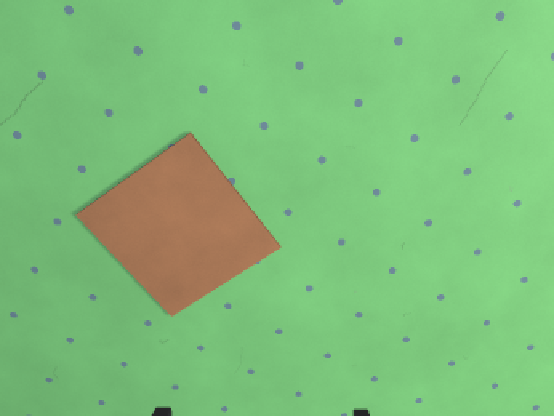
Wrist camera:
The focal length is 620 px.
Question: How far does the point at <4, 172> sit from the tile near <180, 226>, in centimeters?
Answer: 9.5 centimetres

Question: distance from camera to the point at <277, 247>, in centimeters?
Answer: 34.7 centimetres

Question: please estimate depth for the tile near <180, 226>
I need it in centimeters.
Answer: 34.4 centimetres

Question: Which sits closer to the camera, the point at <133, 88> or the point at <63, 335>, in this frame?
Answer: the point at <133, 88>

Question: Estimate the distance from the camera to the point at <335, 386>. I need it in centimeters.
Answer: 38.6 centimetres

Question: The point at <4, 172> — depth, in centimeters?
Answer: 33.9 centimetres

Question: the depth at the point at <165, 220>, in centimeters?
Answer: 34.3 centimetres

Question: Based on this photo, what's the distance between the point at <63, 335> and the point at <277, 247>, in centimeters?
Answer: 14.4 centimetres

